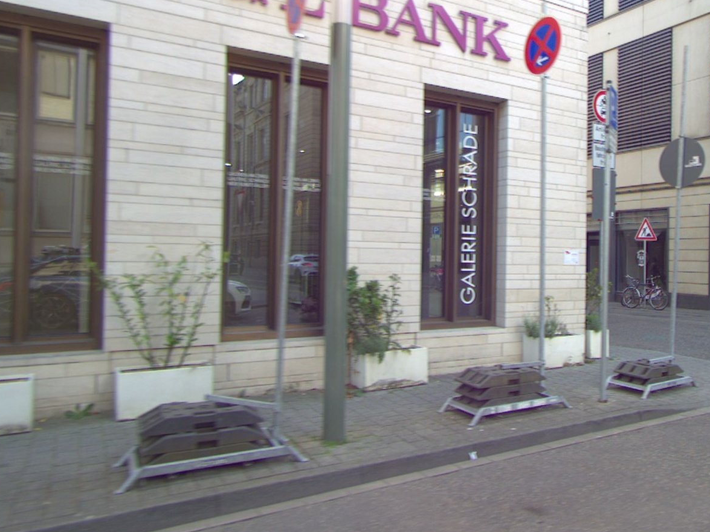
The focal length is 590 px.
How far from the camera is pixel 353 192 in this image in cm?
703

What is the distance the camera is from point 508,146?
7926mm

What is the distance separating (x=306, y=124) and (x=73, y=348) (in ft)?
19.8

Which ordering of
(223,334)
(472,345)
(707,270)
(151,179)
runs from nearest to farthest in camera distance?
(151,179) → (223,334) → (472,345) → (707,270)

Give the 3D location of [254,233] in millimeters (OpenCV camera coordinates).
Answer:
(-3121, -1016, 19543)

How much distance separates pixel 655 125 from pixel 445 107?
16.3m

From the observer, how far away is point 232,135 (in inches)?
403

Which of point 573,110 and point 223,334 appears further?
point 573,110

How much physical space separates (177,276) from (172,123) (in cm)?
146

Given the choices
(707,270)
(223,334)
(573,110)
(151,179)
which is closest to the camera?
(151,179)

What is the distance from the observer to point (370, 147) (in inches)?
280

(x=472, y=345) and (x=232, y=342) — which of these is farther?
(x=472, y=345)

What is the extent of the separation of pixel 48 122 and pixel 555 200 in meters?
7.41

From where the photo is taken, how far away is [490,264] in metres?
8.12

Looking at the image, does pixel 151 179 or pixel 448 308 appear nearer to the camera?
pixel 151 179

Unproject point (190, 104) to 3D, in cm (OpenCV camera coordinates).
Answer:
(-164, -158, 628)

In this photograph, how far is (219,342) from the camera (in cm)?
648

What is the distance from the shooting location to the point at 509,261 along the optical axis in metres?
8.00

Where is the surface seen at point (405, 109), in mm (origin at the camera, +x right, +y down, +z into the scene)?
(626, -1863, 7306)

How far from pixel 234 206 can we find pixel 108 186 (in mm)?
13292

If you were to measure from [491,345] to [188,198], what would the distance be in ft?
13.8

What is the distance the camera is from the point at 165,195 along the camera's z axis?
245 inches

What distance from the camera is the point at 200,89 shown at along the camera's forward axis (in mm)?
6364
